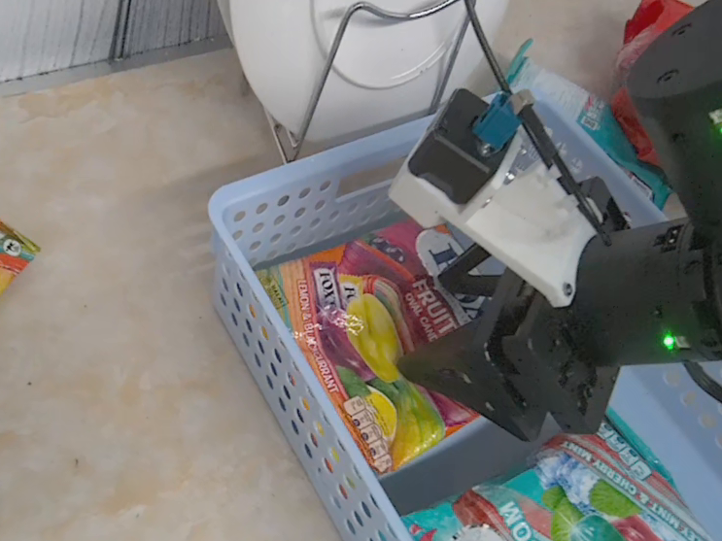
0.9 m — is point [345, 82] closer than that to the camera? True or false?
true
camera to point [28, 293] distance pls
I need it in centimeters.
The depth is 36.9 cm.
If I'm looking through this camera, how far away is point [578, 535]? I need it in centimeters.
34.7 cm, roughly.
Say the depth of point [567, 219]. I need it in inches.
Looks like 12.2 in.
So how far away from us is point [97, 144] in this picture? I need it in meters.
Estimated at 0.446 m.
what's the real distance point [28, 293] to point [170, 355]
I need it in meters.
I get 0.097 m.
